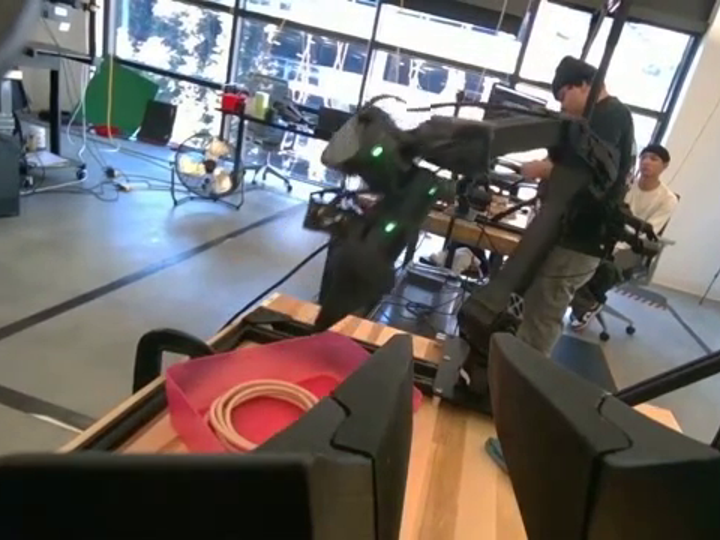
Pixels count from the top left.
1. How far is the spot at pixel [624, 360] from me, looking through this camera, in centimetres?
296.1cm from the camera.
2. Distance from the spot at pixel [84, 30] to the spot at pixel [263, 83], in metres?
Looks like 1.418m.
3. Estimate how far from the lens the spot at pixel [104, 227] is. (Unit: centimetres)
About 350.6cm from the camera.
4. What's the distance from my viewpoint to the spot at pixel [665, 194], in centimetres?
293.2cm, roughly.
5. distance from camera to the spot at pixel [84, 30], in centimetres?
392.5cm.
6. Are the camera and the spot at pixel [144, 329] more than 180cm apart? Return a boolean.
True
